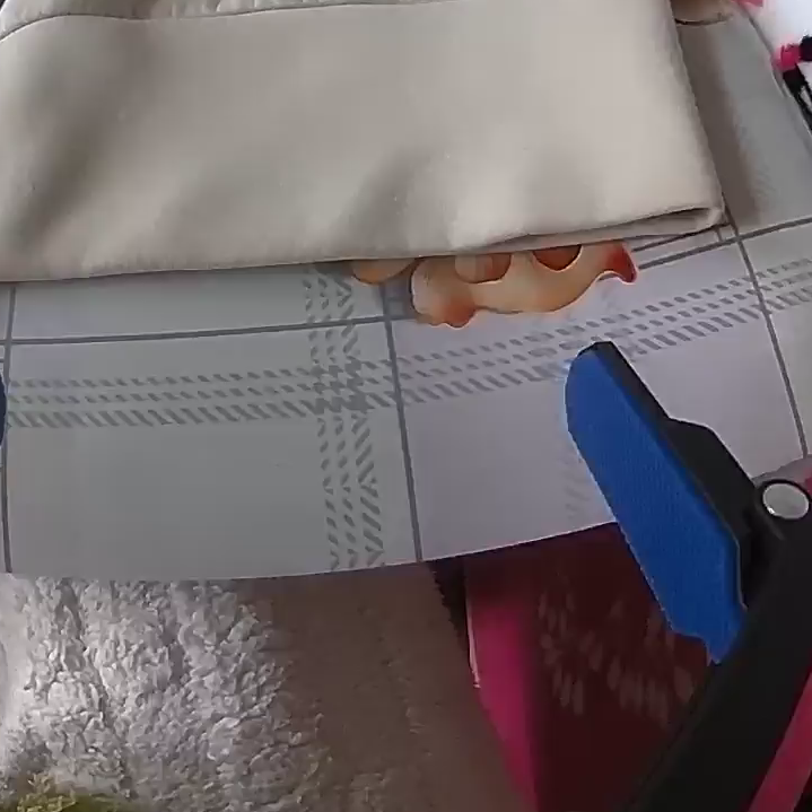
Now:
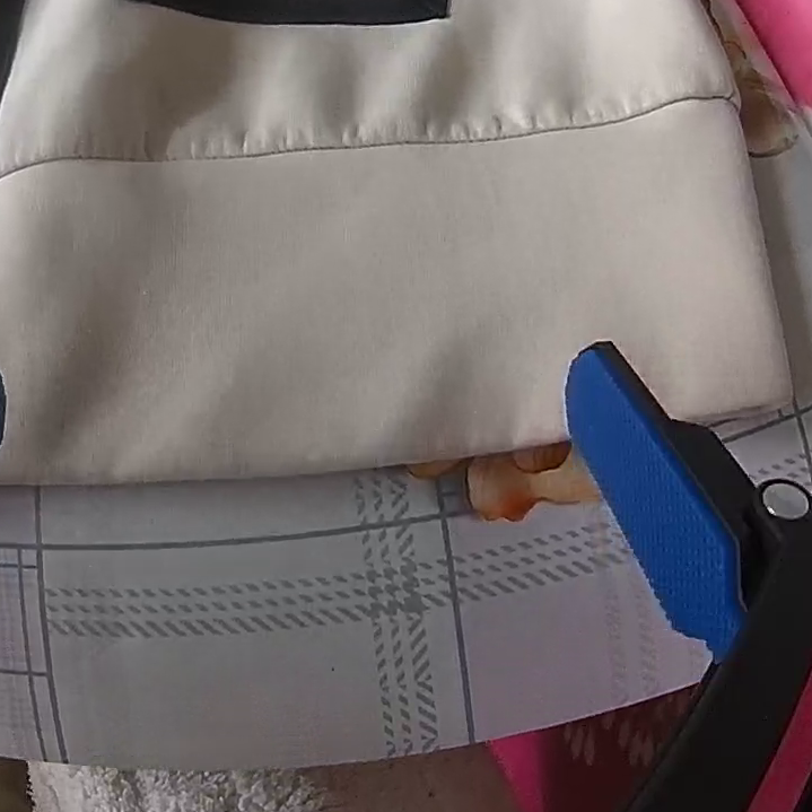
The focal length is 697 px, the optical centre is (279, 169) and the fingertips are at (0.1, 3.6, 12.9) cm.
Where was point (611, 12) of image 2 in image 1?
out of view
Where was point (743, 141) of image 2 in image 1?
[668, 0]
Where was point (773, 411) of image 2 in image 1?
[708, 227]
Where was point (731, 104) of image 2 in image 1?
out of view
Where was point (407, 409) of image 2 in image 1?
[353, 210]
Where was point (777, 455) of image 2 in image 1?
[721, 276]
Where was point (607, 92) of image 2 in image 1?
out of view
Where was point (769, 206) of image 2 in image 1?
[699, 59]
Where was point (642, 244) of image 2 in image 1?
[571, 79]
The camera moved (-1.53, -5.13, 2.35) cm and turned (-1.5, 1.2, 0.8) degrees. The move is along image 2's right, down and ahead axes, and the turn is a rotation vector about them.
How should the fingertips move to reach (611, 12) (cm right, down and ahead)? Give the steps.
In image 1: out of view, so can't triangulate
Depth ~ 20.4 cm
Right of the camera ~ 10.8 cm
Down from the camera ~ -5.1 cm
From the fingertips = (right, down, depth) - fingertips = (10.8, -5.1, 20.4) - (0.1, 3.6, 12.9) = (10.7, -8.7, 7.5) cm
Between the fingers? no
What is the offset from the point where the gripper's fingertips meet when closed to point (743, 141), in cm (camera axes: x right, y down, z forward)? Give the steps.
In image 1: (668, 0)
Lens distortion: too large to triangulate
Depth ~ 16.3 cm
Right of the camera ~ 13.0 cm
Down from the camera ~ -0.8 cm
From the fingertips = (right, down, depth) - fingertips = (13.0, -0.8, 16.3) - (0.1, 3.6, 12.9) = (12.9, -4.4, 3.4) cm
Between the fingers? no
